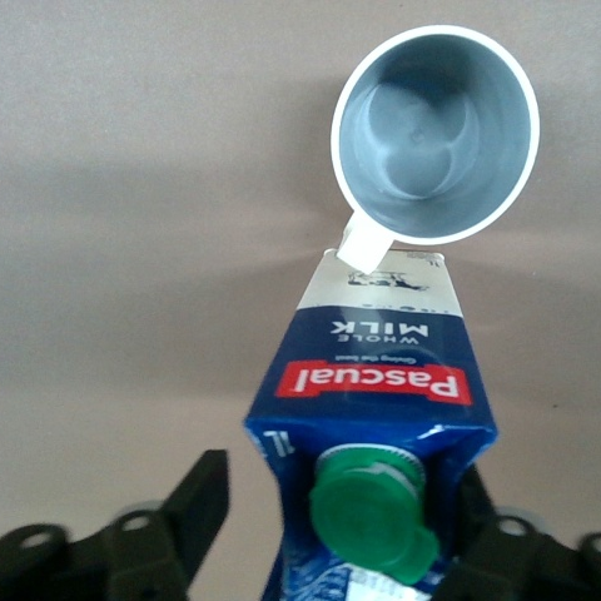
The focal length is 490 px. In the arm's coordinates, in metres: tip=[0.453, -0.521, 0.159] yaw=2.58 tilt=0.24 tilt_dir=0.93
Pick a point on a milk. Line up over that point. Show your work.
Milk: at (377, 376)
Spot straight below the gripper: (337, 489)
Error right in the picture ~ 0.014 m
Error up in the picture ~ 0.047 m
Picture right, in the arm's axes = (cos(yaw), sin(yaw)) = (cos(2.58), sin(2.58)) = (-0.846, 0.533)
Picture up, in the arm's axes = (-sin(yaw), cos(yaw)) = (-0.533, -0.846)
Move = error right * picture right + error up * picture up = 0.014 * (-0.846, 0.533) + 0.047 * (-0.533, -0.846) = (-0.037, -0.032) m
Target = tip + move = (0.453, -0.521) + (-0.037, -0.032) = (0.416, -0.553) m
Length of the move = sqrt((-0.037)**2 + (-0.032)**2) = 0.049 m
Lined up before moving (within 0.02 m)? 0.049 >= 0.02, so no
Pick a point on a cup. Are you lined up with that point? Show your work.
Cup: at (436, 132)
Spot straight below the gripper: (337, 489)
Error right in the picture ~ 0.050 m
Error up in the picture ~ 0.116 m
Picture right, in the arm's axes = (cos(yaw), sin(yaw)) = (cos(2.58), sin(2.58)) = (-0.846, 0.533)
Picture up, in the arm's axes = (-sin(yaw), cos(yaw)) = (-0.533, -0.846)
Move = error right * picture right + error up * picture up = 0.050 * (-0.846, 0.533) + 0.116 * (-0.533, -0.846) = (-0.104, -0.071) m
Target = tip + move = (0.453, -0.521) + (-0.104, -0.071) = (0.349, -0.592) m
Length of the move = sqrt((-0.104)**2 + (-0.071)**2) = 0.126 m
Lined up (within 0.02 m)? 0.126 >= 0.02, so no
